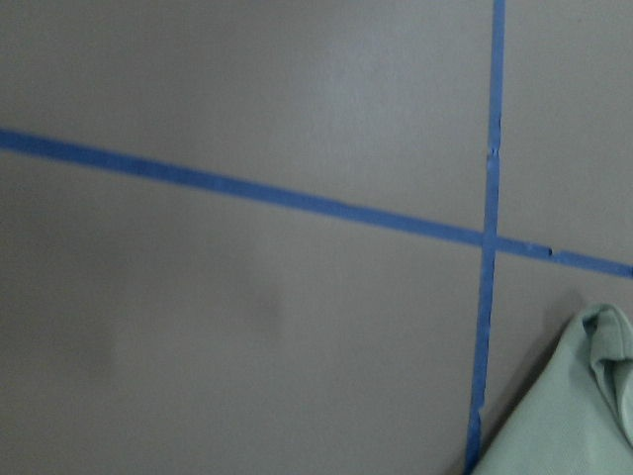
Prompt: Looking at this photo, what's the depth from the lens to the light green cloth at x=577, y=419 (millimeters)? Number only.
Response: 288

